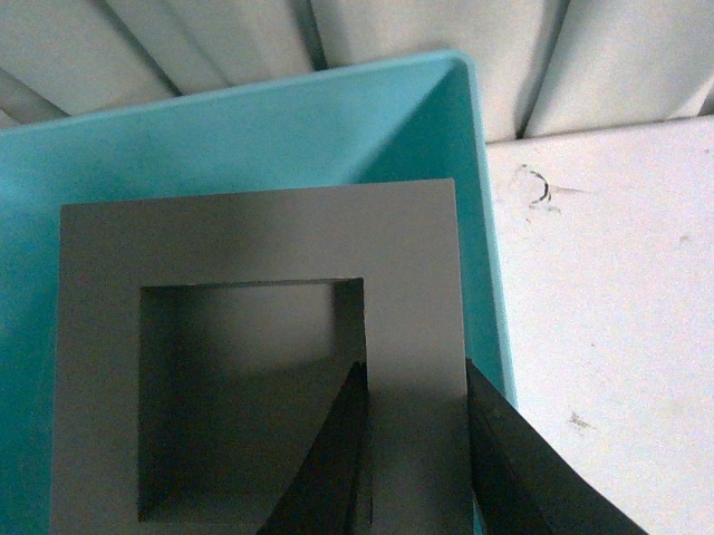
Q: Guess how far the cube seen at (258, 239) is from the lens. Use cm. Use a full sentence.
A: Seen from the camera, the cube seen at (258, 239) lies at a depth of 9 cm.
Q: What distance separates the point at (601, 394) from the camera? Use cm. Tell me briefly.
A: The depth at the point at (601, 394) is 23 cm.
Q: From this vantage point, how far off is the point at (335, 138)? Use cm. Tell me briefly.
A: The point at (335, 138) is at a depth of 25 cm.
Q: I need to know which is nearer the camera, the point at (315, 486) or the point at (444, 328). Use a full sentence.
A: For the point at (315, 486) versus the point at (444, 328), closer to the camera is the point at (315, 486).
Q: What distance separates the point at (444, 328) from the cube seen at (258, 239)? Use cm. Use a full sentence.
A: The estimated distance from the cube seen at (258, 239) to the point at (444, 328) is 4 cm.
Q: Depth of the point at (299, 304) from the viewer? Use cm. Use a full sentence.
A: The camera sees the point at (299, 304) at a depth of 11 cm.
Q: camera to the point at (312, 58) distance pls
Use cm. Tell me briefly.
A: The point at (312, 58) is at a depth of 23 cm.
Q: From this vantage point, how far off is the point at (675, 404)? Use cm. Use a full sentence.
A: The camera's distance to the point at (675, 404) comes out to 22 cm.
